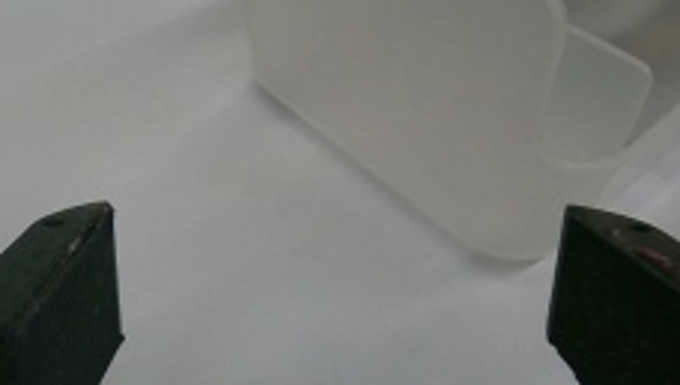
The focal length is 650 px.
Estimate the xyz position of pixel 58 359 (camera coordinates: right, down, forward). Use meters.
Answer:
(-0.034, 0.020, 0.074)

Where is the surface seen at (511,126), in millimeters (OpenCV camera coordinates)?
(40, -15, 158)

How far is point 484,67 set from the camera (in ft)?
0.504

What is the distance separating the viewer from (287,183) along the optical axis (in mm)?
215

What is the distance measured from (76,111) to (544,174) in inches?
6.41

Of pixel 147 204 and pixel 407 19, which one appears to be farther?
pixel 147 204

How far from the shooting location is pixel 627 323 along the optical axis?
89 mm

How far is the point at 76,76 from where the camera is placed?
0.798ft

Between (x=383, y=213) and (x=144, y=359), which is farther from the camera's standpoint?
(x=383, y=213)

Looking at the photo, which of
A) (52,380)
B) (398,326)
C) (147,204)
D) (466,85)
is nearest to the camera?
(52,380)

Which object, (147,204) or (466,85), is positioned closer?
(466,85)

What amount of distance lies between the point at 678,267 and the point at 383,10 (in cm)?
10.4

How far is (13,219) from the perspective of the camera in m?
0.194

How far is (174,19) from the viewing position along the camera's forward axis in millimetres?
273

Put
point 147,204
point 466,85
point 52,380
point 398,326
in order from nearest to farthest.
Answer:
point 52,380, point 466,85, point 398,326, point 147,204

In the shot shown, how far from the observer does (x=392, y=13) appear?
165 mm

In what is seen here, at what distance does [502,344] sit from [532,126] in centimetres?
6.3

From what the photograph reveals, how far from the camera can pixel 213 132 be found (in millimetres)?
228

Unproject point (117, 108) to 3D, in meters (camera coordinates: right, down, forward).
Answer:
(-0.082, -0.031, 0.233)

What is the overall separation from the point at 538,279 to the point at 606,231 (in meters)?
0.106

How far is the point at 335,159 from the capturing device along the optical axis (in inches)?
8.80

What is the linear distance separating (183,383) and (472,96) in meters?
0.103

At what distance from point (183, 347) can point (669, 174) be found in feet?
0.561
